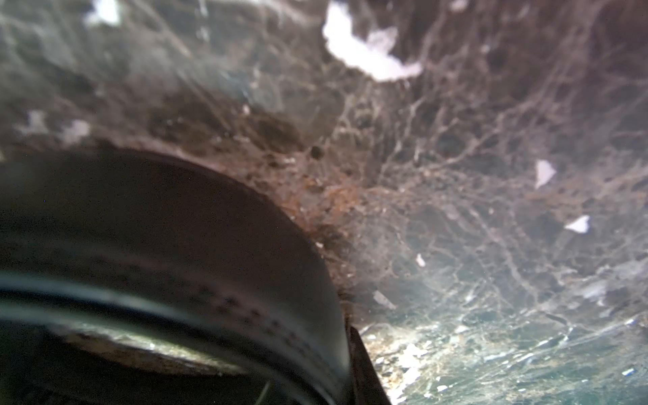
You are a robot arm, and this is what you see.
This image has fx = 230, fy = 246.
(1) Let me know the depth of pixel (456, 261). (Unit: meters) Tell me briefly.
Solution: 0.079 m or so.
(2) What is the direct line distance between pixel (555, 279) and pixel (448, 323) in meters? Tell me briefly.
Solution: Approximately 0.043 m.
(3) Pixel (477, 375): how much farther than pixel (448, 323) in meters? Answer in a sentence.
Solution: That's about 0.029 m.
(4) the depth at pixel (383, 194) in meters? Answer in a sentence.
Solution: It's 0.064 m away.
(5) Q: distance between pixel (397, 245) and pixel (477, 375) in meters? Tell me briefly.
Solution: About 0.113 m.
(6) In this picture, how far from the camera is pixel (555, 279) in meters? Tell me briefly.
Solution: Maybe 0.088 m.
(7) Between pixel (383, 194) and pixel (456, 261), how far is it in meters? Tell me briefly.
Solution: approx 0.039 m
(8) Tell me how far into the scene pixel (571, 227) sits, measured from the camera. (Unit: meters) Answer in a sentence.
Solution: That's 0.074 m.
